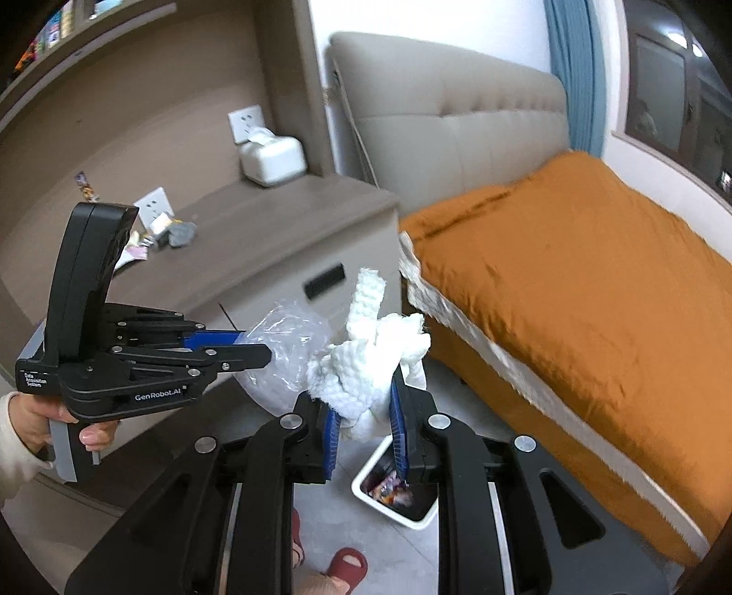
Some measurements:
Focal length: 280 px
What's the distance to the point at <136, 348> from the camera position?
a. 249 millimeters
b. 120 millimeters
b. 120 millimeters
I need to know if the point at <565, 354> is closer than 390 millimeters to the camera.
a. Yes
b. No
b. No
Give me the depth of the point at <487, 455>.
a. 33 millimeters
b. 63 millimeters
b. 63 millimeters
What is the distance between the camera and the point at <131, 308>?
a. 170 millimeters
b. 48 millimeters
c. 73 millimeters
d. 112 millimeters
a. 170 millimeters
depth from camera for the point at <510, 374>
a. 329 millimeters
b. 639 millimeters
b. 639 millimeters
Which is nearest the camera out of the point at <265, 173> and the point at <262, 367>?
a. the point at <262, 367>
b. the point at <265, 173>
a. the point at <262, 367>
